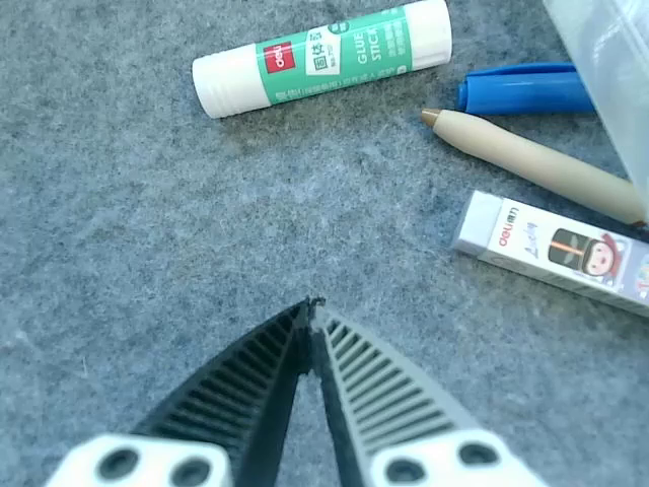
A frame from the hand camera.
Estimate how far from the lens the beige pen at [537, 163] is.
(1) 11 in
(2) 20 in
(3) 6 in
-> (3) 6 in
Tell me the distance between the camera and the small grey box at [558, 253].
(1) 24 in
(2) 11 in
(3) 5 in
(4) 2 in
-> (3) 5 in
